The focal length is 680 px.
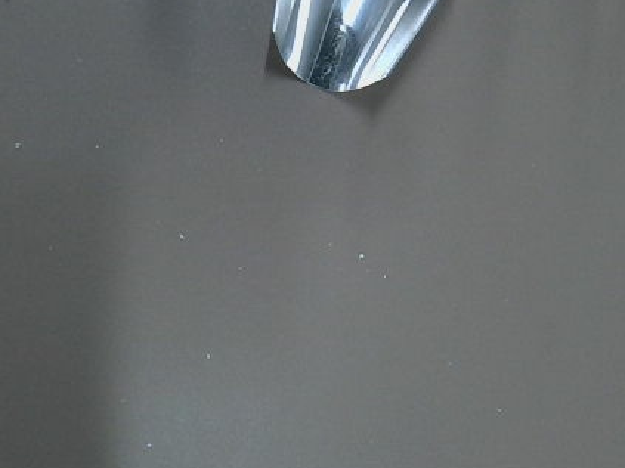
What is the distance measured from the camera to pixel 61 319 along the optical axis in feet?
1.212

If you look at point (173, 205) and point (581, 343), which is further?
point (581, 343)

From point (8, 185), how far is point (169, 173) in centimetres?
8.9

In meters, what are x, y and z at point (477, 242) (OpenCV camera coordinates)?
(0.095, 0.005, 0.407)

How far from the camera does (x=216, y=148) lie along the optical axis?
38.5 centimetres

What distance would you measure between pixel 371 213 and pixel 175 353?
0.453 ft

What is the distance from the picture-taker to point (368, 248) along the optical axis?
0.397 meters

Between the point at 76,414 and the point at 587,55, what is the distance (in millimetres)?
360

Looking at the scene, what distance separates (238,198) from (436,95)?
0.129 meters

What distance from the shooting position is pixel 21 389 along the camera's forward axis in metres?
0.365

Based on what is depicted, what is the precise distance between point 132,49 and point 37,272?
5.32 inches

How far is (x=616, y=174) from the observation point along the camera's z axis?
1.380 ft

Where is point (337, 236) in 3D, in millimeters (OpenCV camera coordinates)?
(14, 2, 395)

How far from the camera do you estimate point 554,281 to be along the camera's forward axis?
41.4 cm

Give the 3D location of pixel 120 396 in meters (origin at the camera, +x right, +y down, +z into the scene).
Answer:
(-0.108, 0.092, 0.374)

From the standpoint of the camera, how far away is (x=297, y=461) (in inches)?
15.32

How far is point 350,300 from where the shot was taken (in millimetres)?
395

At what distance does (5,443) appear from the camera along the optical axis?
364 mm

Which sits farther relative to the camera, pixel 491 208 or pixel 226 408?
pixel 491 208

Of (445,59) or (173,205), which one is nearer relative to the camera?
(173,205)

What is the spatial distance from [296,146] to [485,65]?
11.9 centimetres
